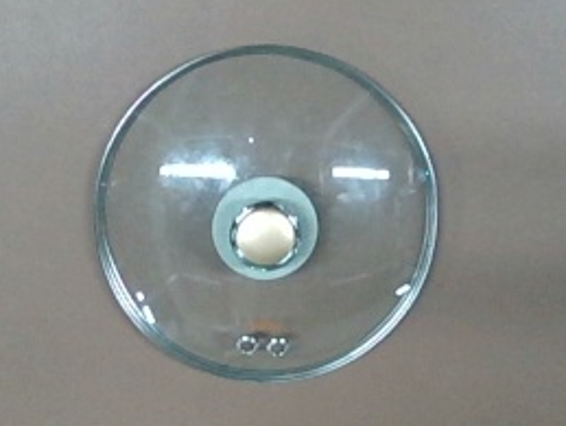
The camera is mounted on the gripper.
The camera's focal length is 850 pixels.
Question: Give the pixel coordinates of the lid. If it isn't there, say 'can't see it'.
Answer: [269, 210]

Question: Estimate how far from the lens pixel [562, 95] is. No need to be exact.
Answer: 59 cm.

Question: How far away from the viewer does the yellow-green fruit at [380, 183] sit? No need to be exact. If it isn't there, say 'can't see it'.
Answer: can't see it

